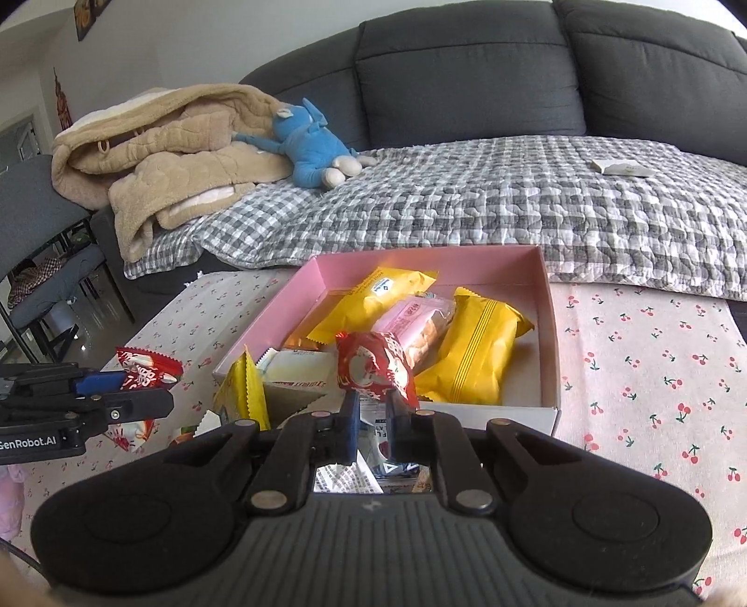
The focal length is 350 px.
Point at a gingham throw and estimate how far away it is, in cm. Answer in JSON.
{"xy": [540, 171], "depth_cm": 39.8}
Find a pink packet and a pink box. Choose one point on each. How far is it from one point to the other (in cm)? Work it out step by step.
Pink packet: at (419, 321), depth ~ 24.7 cm
Pink box: at (507, 272), depth ~ 32.8 cm
Offset across the image ~ 11.3 cm
Depth offset = 32.8 - 24.7 = 8.1 cm
Straight-line distance = sqrt(offset across the image**2 + depth offset**2) = sqrt(11.3**2 + 8.1**2) = 13.9 cm
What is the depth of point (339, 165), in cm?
66.6
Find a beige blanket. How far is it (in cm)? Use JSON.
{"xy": [159, 157], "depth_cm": 72.8}
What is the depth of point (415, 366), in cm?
24.2
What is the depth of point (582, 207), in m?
0.310
